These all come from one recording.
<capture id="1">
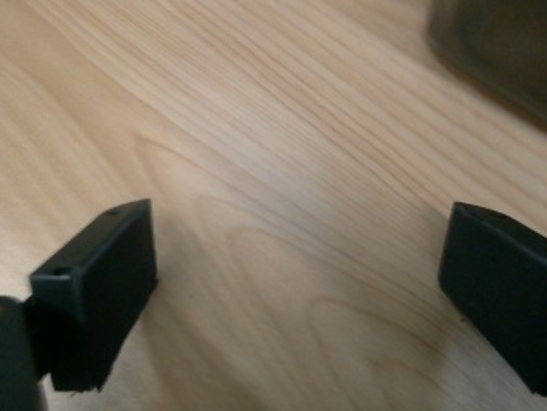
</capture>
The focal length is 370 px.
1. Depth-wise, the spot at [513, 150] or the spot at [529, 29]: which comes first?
The spot at [513, 150]
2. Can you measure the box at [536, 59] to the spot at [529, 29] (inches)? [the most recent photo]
0.7 in
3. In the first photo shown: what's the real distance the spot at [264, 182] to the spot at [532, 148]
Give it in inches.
3.6 in
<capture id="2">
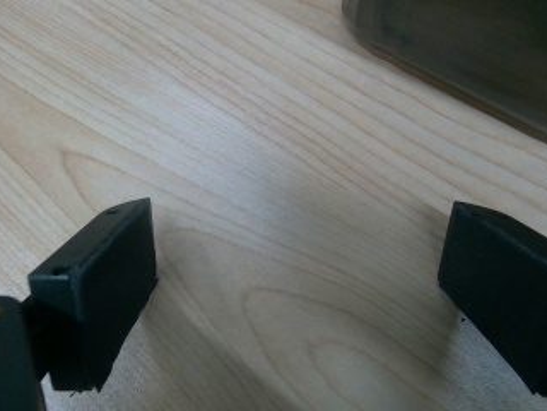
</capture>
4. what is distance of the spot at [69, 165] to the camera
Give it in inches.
4.6 in
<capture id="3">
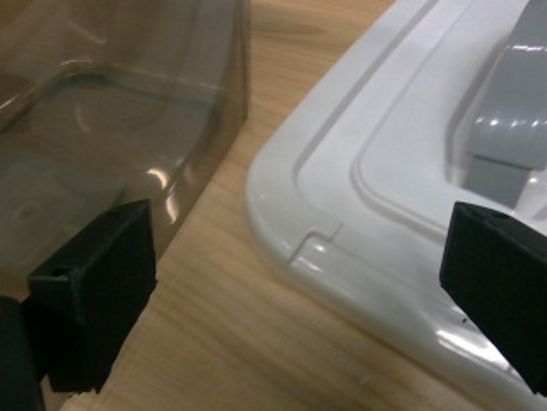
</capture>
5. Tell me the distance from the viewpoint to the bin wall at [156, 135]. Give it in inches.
6.9 in
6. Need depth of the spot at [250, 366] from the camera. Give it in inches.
4.5 in
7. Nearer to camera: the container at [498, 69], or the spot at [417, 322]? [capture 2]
The spot at [417, 322]
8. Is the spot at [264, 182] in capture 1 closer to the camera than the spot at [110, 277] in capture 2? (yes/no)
No
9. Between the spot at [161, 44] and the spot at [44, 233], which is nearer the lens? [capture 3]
The spot at [44, 233]
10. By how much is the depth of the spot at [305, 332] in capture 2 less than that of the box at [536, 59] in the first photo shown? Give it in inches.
1.7 in
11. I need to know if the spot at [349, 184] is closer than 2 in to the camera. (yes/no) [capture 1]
No
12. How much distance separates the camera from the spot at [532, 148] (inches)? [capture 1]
5.0 in
